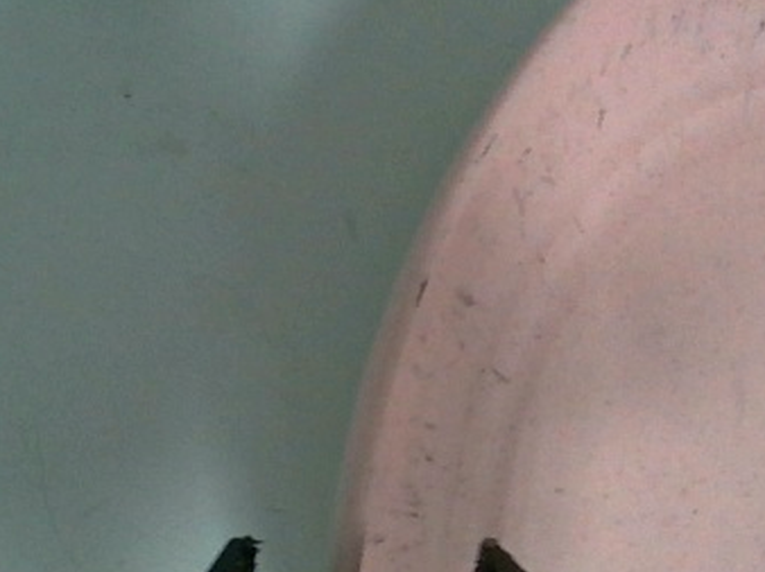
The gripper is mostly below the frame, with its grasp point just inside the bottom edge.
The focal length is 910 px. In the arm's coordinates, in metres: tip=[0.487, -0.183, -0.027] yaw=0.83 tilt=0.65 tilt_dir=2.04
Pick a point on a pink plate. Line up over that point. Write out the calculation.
Pink plate: pixel (680, 365)
Going straight down, the gripper lands at: (241, 510)
Error right in the picture ~ 0.069 m
Error up in the picture ~ 0.025 m
Picture right, in the arm's axes = (cos(yaw), sin(yaw)) = (cos(0.83), sin(0.83)) = (0.675, 0.738)
Picture up, in the arm's axes = (-sin(yaw), cos(yaw)) = (-0.738, 0.675)
Move = error right * picture right + error up * picture up = 0.069 * (0.675, 0.738) + 0.025 * (-0.738, 0.675) = (0.028, 0.068) m
Goal = tip + move = (0.487, -0.183) + (0.028, 0.068) = (0.515, -0.115) m
Distance to move = sqrt(0.028**2 + 0.068**2) = 0.074 m
Lined up before moving (within 0.02 m)? 0.074 >= 0.02, so no
